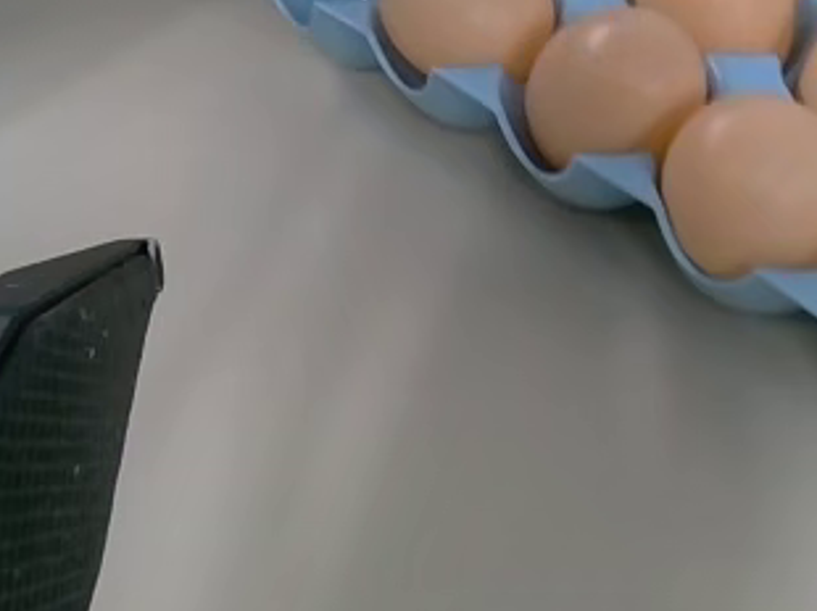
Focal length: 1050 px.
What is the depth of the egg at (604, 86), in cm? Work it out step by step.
Physical size ≈ 4.4 cm
Endpoints: (526, 93), (705, 78)
Apparent size = √((705 − 526)² + (93 − 78)²) = 180 px
Distance from the camera = focal length × physical size / apparent size = 1050 × 4.4 / 180 = 25.7 cm
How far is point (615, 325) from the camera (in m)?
0.246
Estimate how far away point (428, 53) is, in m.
0.278
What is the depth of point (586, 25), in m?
0.260
